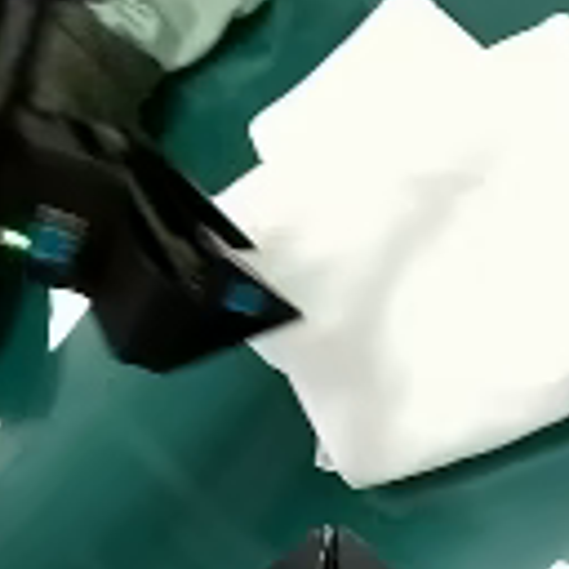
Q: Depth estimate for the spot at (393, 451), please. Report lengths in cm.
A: 48.3 cm
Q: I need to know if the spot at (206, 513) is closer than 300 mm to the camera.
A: nope
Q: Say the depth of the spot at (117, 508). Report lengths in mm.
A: 594 mm
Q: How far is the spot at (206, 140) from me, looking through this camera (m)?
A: 0.713 m
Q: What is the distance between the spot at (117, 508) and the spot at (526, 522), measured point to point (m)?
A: 0.245 m
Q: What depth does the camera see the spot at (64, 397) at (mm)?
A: 657 mm
